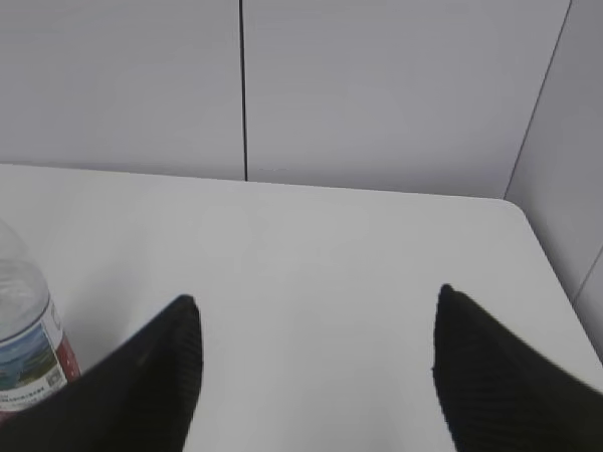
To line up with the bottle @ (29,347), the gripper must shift left.
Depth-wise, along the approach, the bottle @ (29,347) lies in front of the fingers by 164 millimetres.
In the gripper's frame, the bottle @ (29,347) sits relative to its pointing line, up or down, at 132 millimetres down.
